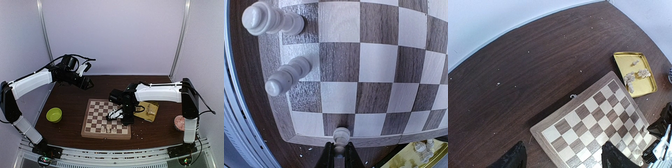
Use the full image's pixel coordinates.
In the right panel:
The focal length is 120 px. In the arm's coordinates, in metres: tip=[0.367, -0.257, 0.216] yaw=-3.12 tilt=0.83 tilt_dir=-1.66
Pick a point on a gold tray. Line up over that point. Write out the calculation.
Gold tray: pixel (645, 88)
Where the gripper would land: (555, 139)
Error right in the picture ≈ 0.336 m
Error up in the picture ≈ 0.157 m
Picture right, in the arm's axes = (cos(yaw), sin(yaw)) = (cos(-3.12), sin(-3.12)) = (-1.000, -0.022)
Picture up, in the arm's axes = (-sin(yaw), cos(yaw)) = (0.022, -1.000)
Move = error right × picture right + error up × picture up = 0.336 × (-1.000, -0.022) + 0.157 × (0.022, -1.000) = (-0.333, -0.164) m
Goal = tip + move = (0.367, -0.257) + (-0.333, -0.164) = (0.034, -0.421) m
Distance to move = √((-0.333)² + (-0.164)²) = 0.371 m
Already lined up (within 0.02 m)? 0.371 ≥ 0.02, so no
